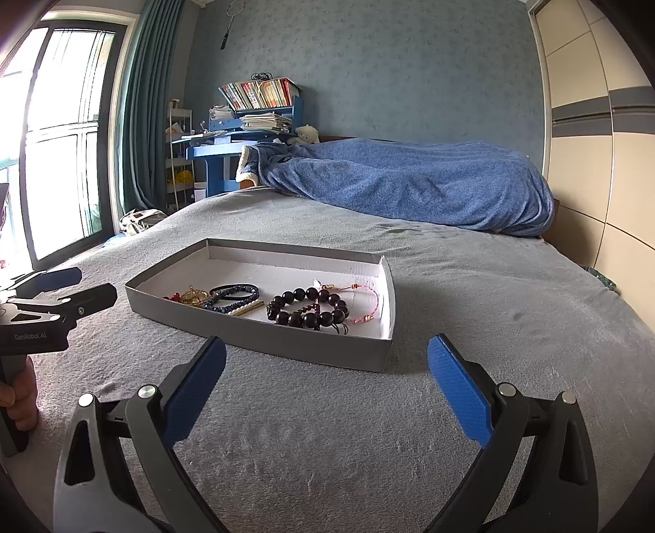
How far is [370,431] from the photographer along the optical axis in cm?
14.3

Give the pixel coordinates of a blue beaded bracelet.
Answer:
(235, 297)

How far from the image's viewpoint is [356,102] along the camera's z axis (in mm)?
1506

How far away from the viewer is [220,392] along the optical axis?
165mm

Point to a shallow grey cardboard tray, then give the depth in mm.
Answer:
(286, 340), 198 mm

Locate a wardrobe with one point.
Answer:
[605, 143]

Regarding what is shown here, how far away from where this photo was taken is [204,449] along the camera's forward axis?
4.57 inches

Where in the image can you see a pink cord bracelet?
(368, 306)

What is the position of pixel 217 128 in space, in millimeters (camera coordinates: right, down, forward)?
(-841, -1113, 1642)

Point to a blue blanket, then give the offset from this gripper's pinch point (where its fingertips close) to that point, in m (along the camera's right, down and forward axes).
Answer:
[409,184], offset (0.328, -0.362, 0.769)

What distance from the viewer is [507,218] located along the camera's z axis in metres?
0.722

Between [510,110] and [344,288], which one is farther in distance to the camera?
[510,110]

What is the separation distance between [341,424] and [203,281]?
26.9 cm

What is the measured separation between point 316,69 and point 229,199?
1.459 meters

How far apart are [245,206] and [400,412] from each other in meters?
0.777

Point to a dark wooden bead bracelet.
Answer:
(309, 311)

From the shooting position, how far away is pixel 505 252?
56.9 cm

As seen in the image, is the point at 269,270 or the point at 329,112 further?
the point at 329,112

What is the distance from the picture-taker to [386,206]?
0.920 meters

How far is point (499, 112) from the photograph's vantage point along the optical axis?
1.221m

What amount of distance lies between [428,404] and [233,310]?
0.213 metres

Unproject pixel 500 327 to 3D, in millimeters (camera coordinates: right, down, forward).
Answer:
(220, 74, 255)

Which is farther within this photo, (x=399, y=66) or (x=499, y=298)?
(x=399, y=66)
